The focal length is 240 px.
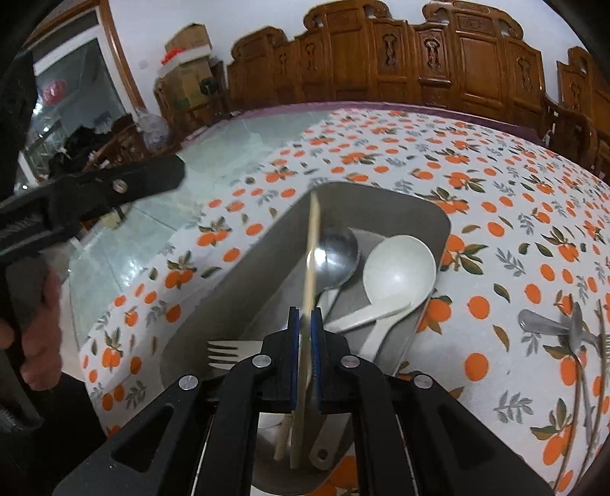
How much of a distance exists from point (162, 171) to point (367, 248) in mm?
173

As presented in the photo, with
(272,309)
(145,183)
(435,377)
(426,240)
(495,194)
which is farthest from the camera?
(495,194)

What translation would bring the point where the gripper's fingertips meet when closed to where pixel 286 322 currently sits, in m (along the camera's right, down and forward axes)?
(-0.015, 0.014, 0.050)

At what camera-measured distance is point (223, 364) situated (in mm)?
152

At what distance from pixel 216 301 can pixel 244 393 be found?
0.099 meters

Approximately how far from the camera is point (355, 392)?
2.67 inches

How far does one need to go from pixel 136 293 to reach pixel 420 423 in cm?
32.1

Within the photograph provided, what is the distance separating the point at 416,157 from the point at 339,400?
35.1 centimetres

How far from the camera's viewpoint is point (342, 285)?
0.187m

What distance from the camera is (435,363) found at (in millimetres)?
130

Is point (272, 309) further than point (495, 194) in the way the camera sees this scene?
No

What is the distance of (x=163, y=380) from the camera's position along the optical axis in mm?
109

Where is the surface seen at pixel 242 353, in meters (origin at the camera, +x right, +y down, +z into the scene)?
(-0.046, 0.072, 0.163)

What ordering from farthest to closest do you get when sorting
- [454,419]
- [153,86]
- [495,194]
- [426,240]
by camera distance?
1. [153,86]
2. [495,194]
3. [426,240]
4. [454,419]

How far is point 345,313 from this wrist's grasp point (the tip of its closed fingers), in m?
0.051

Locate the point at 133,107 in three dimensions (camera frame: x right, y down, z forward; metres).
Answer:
(-1.511, -1.333, 1.344)

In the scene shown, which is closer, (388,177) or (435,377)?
(435,377)

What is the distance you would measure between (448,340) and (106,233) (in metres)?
0.681

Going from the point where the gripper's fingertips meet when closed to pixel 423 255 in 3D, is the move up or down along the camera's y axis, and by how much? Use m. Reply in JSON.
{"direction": "up", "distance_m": 0.038}

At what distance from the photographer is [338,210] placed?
21.8 centimetres

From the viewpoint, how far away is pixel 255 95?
1.388 metres

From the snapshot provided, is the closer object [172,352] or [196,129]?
[172,352]

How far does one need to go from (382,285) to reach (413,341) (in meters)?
0.048

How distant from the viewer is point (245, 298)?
17.4cm

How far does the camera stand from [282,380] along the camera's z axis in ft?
0.240

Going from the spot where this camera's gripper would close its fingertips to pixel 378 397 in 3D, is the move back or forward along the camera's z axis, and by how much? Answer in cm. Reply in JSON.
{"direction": "back", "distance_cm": 6.9}

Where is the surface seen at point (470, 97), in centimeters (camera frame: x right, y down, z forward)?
(77.2, -73.8, 68.0)
